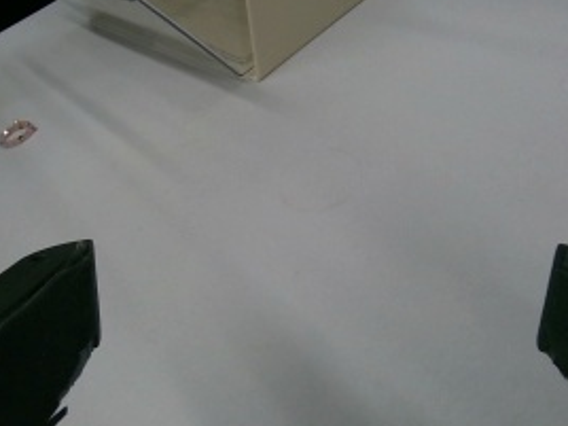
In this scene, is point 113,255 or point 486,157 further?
point 113,255

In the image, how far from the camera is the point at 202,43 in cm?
26.0

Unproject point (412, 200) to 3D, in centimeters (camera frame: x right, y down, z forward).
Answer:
(5.2, -0.5, 19.1)

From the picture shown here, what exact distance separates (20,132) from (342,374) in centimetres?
29.8

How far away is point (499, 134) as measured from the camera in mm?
201

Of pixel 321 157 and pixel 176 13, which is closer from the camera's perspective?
pixel 321 157

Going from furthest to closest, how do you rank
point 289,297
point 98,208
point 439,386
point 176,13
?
point 176,13, point 98,208, point 289,297, point 439,386

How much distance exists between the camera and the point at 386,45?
0.883ft

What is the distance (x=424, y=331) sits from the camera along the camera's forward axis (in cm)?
15.4

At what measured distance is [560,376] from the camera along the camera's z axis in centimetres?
13.4

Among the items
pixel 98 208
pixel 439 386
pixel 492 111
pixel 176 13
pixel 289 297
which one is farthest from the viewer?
pixel 176 13

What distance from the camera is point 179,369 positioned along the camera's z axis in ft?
0.557

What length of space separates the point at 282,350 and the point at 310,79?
16.5 cm

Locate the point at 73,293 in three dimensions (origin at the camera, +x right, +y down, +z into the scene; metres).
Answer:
(-0.031, 0.012, 0.067)

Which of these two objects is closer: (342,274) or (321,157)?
(342,274)

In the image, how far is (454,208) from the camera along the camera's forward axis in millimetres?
182

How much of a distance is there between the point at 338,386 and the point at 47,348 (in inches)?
4.31

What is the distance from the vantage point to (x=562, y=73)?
214 mm

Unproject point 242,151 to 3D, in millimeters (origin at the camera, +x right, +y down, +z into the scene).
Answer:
(-22, -32, 242)

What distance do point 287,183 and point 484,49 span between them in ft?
0.415

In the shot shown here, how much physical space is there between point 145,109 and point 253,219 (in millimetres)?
138

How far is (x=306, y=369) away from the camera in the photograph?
0.156 meters

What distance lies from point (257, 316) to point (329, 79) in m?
0.149
